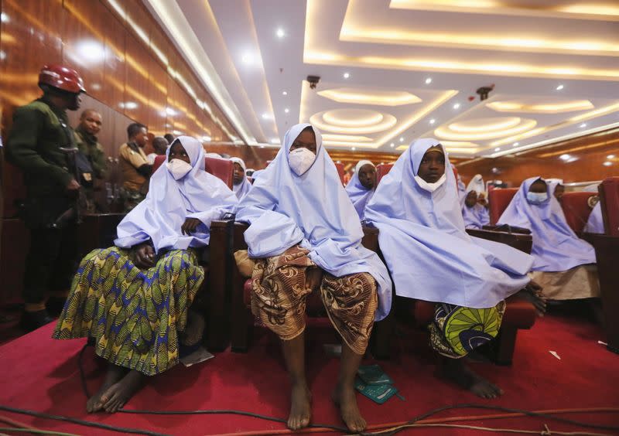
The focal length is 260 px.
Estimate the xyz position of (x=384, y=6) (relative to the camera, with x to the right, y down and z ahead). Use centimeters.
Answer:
(109, -309, 373)

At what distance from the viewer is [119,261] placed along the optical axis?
1.31 metres

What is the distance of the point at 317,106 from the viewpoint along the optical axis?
7996 mm

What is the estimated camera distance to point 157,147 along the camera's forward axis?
3883 mm

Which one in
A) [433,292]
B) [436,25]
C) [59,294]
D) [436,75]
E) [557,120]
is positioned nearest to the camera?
[433,292]

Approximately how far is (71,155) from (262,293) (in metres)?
2.06

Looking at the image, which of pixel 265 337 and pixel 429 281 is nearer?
pixel 429 281

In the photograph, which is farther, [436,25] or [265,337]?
[436,25]

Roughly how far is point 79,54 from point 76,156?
158cm

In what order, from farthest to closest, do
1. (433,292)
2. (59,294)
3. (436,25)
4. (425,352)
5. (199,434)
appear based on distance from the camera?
(436,25) → (59,294) → (425,352) → (433,292) → (199,434)

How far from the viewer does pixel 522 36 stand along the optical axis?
168 inches

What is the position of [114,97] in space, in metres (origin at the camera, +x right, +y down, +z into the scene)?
(-2.54, -1.58, 3.34)

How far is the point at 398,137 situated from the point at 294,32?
7.62 metres

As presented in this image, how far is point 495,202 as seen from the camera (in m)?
2.99

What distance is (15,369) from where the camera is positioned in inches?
55.5

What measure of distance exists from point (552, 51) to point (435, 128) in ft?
15.8

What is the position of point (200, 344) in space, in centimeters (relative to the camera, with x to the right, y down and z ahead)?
(-73, 84, 171)

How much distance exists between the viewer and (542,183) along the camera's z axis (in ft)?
8.96

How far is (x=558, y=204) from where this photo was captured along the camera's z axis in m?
2.73

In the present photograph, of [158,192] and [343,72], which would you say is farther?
[343,72]

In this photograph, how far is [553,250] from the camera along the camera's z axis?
2465mm

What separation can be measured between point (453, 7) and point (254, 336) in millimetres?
5027

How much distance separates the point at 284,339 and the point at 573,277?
8.92 ft
